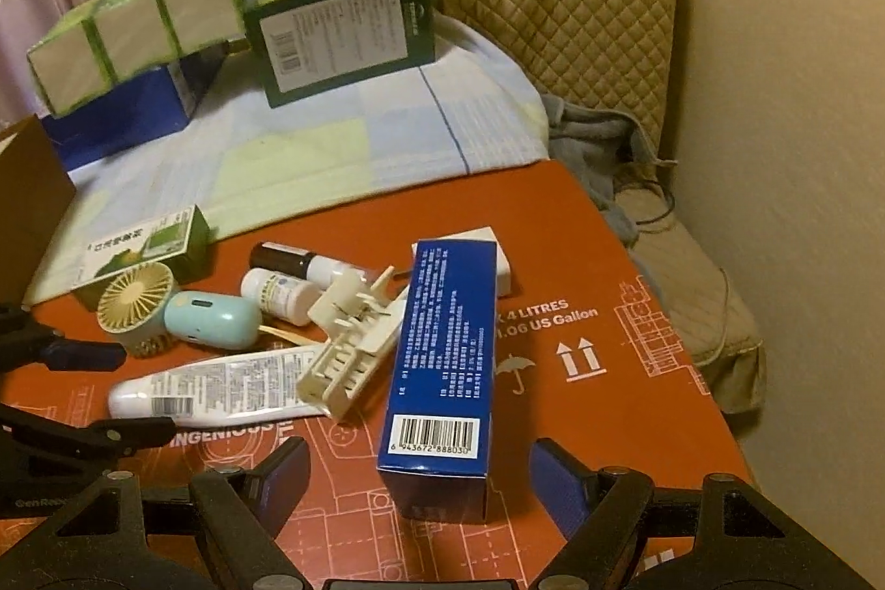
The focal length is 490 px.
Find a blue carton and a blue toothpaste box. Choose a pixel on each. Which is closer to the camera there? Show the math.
Blue carton: at (155, 104), depth ~ 46.3 cm
Blue toothpaste box: at (434, 456), depth ~ 16.8 cm
Comparison: 16.8 < 46.3
Closer to the camera: blue toothpaste box
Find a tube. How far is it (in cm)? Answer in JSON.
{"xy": [242, 389], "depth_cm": 26.0}
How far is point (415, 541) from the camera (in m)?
0.211
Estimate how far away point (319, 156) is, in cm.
41.3
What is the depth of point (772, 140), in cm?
56.7
